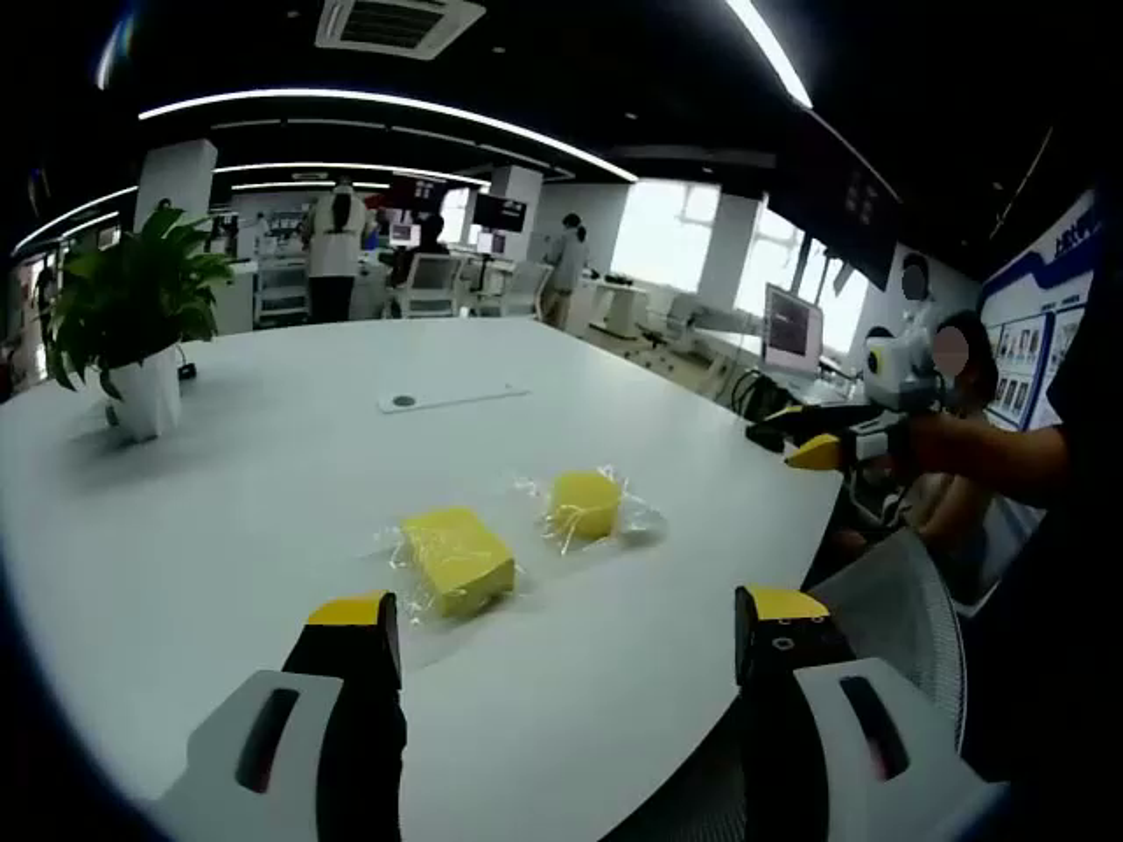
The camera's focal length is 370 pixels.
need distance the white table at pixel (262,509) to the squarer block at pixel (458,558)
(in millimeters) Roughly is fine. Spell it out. Two hundred thirty-seven millimetres
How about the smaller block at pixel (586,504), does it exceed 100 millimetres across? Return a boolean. False
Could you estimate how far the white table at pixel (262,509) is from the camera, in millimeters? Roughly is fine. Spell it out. Two hundred eighty-four millimetres
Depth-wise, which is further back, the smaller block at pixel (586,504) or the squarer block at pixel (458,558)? The smaller block
